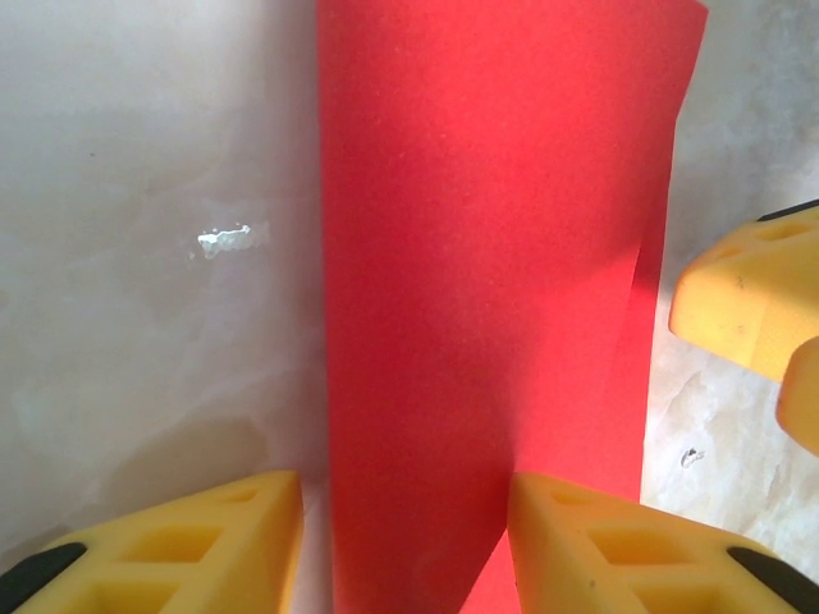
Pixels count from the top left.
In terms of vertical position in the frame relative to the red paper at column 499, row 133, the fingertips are further down.
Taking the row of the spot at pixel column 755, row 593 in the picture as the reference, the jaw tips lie above it.
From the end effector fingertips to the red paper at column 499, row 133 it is 2.8 inches.
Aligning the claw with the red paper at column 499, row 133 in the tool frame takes 0.7 inches to the right and 2.4 inches up.
